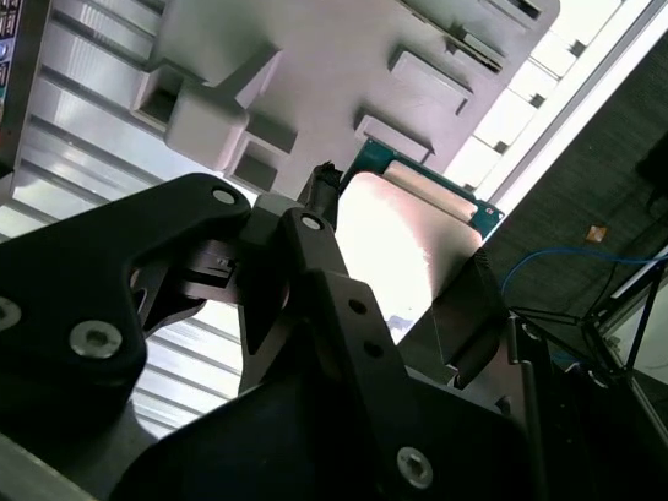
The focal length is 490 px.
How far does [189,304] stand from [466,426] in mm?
64

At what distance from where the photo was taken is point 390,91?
0.332m

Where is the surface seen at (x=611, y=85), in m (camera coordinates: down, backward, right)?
(-0.114, -0.328, 0.191)

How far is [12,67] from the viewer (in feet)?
1.077

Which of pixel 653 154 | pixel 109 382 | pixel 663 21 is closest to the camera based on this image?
pixel 109 382

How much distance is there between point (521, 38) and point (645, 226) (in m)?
1.202

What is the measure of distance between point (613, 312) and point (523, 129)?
1171 millimetres

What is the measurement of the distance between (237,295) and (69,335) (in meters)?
0.050

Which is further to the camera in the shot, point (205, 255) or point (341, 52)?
point (341, 52)

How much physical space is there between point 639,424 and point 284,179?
1.002 feet

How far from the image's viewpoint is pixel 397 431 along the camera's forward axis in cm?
6.6

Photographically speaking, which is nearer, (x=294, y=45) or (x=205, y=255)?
(x=205, y=255)

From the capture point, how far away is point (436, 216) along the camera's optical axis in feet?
0.479

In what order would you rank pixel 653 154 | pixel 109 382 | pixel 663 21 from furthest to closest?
pixel 653 154, pixel 663 21, pixel 109 382

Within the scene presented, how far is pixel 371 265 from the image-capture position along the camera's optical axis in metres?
0.151

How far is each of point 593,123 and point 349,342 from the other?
1.275 metres

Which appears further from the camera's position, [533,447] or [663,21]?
[663,21]

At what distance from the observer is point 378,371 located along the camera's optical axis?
7.6 cm

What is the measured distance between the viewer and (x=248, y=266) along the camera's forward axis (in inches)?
4.29

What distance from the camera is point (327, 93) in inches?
13.22

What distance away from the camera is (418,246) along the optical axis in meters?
0.149

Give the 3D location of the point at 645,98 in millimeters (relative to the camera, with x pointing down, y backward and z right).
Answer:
(-356, -1104, 727)

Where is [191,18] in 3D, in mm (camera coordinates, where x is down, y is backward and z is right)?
(-149, -318, -91)
